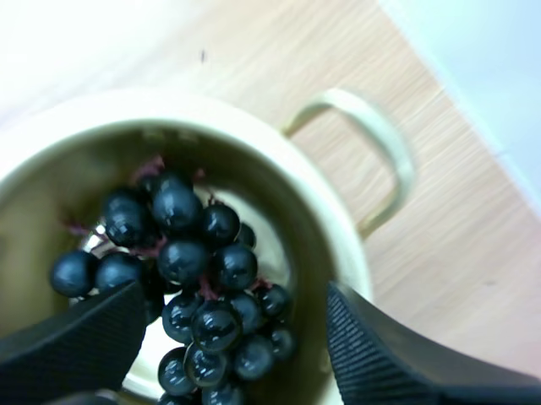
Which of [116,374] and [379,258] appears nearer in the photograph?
[116,374]

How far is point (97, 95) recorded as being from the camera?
7.78 inches

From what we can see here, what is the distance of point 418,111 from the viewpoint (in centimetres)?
20.9

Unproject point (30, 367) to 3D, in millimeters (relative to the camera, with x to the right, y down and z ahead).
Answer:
(-48, 32, 64)

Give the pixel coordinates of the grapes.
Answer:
(190,270)

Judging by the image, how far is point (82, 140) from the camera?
12.7cm

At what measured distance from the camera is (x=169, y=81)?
0.661 ft

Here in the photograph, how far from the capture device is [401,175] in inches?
8.03

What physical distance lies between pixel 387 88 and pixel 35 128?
7.50 inches

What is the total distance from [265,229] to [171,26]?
141mm

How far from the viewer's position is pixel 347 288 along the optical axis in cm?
10.9

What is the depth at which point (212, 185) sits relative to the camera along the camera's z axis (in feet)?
0.615

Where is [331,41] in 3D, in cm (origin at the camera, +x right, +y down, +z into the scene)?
(3.8, -10.6, 21.0)

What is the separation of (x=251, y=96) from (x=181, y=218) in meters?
0.109

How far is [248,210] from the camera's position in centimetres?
19.1

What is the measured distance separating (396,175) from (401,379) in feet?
0.529

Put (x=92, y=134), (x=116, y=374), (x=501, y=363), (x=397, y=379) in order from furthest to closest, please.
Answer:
1. (x=501, y=363)
2. (x=92, y=134)
3. (x=116, y=374)
4. (x=397, y=379)

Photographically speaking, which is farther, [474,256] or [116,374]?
[474,256]
